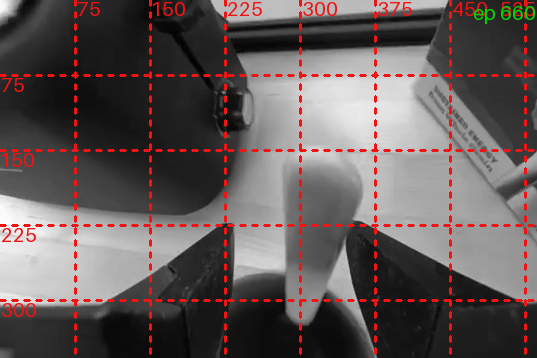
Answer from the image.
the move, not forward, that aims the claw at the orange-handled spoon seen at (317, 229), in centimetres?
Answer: right: 0.6cm, then up: 1.0cm
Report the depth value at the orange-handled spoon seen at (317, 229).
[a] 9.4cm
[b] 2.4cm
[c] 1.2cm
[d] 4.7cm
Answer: [a]
